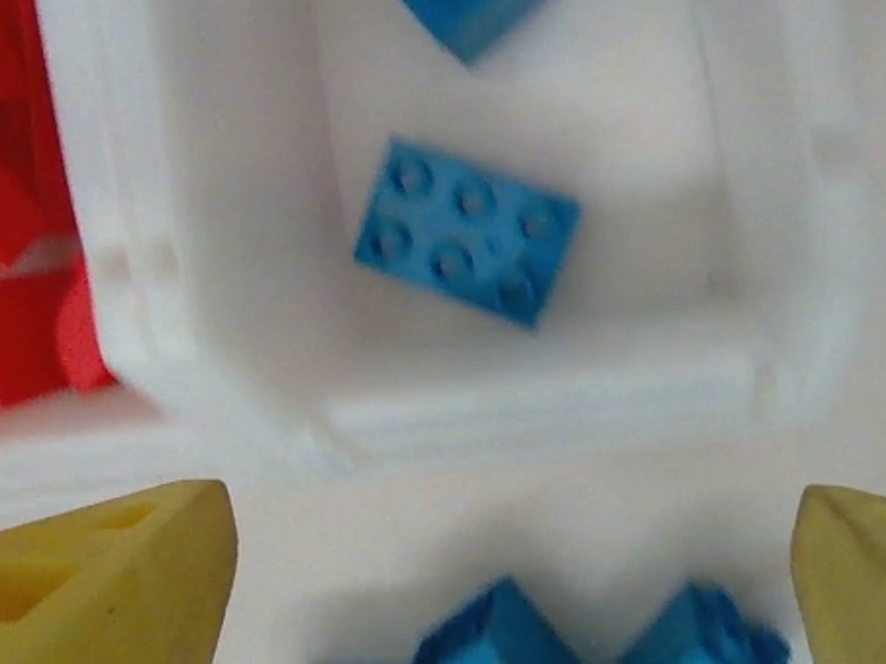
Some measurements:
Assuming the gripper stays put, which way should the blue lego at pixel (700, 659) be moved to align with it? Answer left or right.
Left.
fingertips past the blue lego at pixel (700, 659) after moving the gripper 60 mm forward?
Yep.
